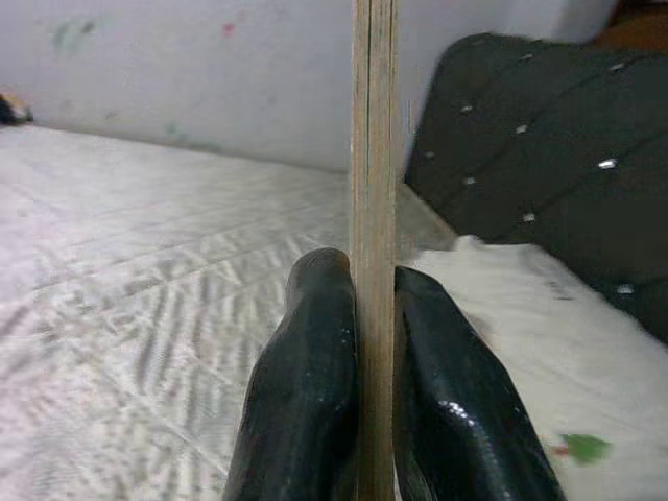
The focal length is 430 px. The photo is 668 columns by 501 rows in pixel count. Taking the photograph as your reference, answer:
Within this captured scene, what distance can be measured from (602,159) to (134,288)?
3.064ft

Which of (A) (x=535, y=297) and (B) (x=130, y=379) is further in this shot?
(A) (x=535, y=297)

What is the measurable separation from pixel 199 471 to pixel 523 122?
1030 millimetres

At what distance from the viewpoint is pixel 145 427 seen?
1.692ft

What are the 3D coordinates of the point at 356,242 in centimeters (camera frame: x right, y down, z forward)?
(0.3, -0.1, 7.8)

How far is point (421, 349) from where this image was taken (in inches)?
2.57

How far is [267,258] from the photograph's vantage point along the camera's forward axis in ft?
3.07

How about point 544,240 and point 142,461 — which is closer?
point 142,461

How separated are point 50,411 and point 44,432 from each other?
3.0 centimetres

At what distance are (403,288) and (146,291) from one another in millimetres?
751

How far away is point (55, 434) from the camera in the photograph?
1.591 feet

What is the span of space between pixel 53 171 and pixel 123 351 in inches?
27.76

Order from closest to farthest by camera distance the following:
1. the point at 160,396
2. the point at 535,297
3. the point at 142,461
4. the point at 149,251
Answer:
1. the point at 142,461
2. the point at 160,396
3. the point at 535,297
4. the point at 149,251

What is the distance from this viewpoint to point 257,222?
1077mm

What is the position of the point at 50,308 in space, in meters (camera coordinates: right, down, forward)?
(-0.444, 0.090, 0.655)

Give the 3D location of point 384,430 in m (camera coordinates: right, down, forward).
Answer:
(0.008, 0.031, 0.073)

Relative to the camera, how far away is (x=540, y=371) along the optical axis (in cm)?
59.3

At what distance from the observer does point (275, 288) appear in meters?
0.84

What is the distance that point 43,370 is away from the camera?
55.5cm

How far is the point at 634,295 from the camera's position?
774 mm

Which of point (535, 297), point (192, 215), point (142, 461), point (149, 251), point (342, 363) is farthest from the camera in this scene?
point (192, 215)

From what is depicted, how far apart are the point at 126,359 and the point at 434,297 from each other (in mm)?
632
